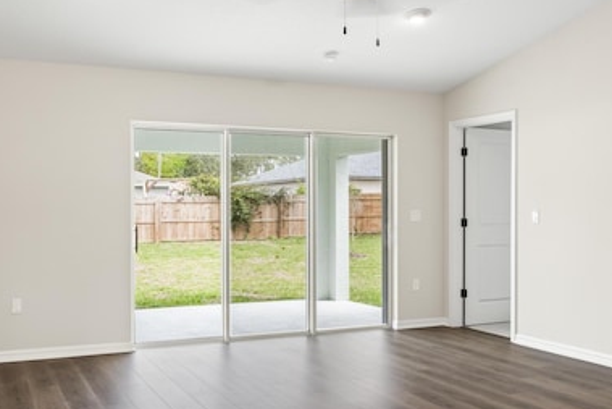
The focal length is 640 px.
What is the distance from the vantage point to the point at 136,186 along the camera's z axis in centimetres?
582

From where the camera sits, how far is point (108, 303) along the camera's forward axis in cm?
556

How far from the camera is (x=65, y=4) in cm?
447

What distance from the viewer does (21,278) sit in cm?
525

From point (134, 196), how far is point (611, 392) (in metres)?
4.11

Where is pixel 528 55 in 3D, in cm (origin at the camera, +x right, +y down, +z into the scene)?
(204, -136, 596)

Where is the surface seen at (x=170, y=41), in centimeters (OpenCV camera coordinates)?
(-112, -134, 519)

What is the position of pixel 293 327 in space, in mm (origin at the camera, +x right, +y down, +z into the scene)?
(-136, 1241, 6440)

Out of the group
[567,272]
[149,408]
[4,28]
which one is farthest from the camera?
[567,272]

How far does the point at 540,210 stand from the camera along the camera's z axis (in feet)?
19.2

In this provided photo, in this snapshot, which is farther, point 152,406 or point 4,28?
point 4,28

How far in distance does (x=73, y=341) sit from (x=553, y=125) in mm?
4607

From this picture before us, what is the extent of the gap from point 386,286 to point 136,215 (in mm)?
2799

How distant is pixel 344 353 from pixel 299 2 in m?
2.97

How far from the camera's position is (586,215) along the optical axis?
5404 millimetres

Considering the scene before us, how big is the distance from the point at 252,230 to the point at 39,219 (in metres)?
1.97

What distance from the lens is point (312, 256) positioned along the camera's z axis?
646cm

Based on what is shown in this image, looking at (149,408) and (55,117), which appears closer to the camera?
(149,408)

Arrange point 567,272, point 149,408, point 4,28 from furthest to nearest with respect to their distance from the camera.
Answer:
point 567,272, point 4,28, point 149,408

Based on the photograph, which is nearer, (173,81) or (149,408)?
(149,408)

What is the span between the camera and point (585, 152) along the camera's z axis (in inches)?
213

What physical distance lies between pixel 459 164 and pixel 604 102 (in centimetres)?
195

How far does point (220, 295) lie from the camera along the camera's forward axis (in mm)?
6161
